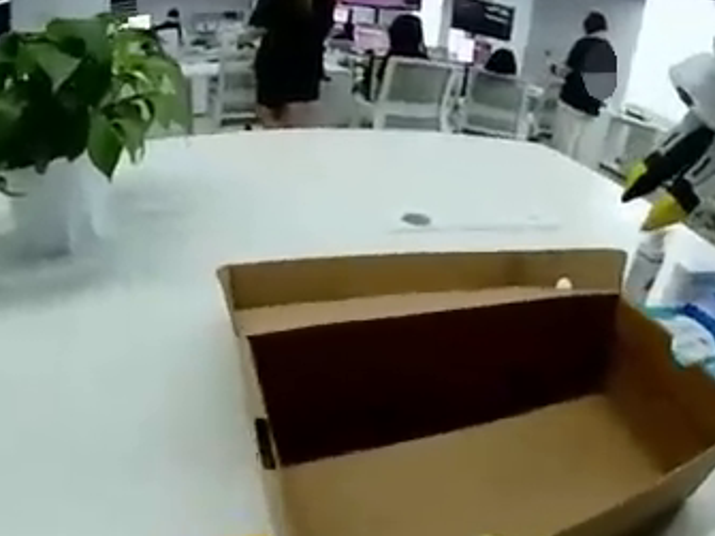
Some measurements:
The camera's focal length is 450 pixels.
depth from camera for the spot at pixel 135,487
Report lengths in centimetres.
That's 23.6 centimetres.

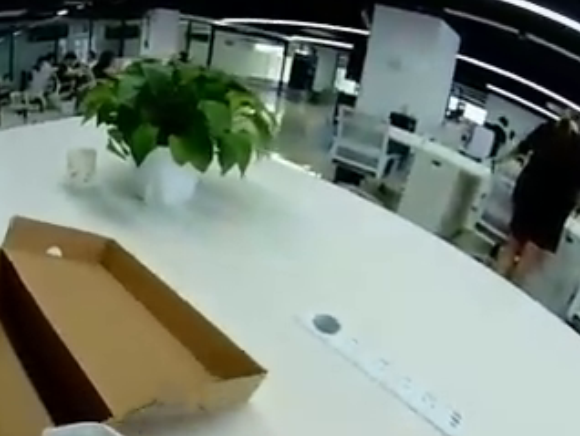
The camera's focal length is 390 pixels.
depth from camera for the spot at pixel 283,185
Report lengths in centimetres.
That's 104.5 centimetres.

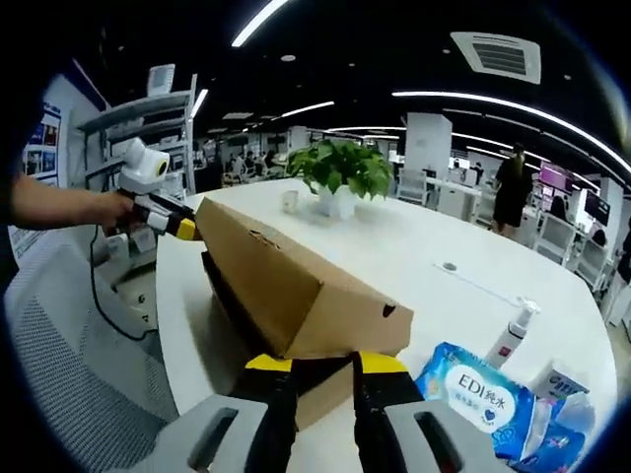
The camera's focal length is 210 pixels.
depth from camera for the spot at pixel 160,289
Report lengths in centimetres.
That's 34.2 centimetres.

